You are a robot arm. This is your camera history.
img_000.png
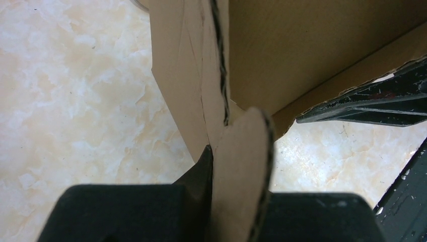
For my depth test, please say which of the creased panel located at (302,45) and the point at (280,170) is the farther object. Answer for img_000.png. The point at (280,170)
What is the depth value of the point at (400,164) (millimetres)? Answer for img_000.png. 289 millimetres
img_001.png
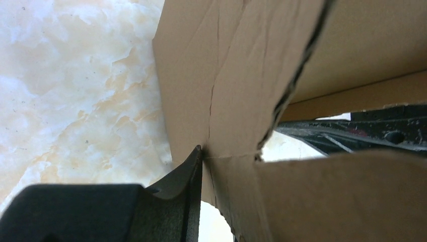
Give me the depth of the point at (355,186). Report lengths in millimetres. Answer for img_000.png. 277 millimetres
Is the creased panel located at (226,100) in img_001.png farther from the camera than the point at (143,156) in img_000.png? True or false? False
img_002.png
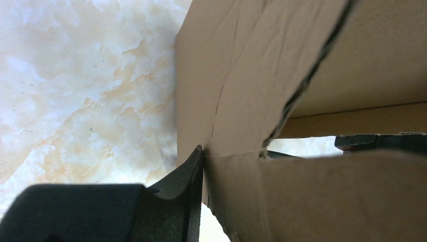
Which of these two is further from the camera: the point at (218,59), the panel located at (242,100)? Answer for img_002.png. The point at (218,59)
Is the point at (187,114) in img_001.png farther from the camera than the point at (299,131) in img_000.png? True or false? False
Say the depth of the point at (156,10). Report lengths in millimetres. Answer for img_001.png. 237 millimetres
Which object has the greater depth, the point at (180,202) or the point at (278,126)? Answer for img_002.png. The point at (278,126)
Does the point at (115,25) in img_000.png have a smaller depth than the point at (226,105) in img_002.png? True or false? False
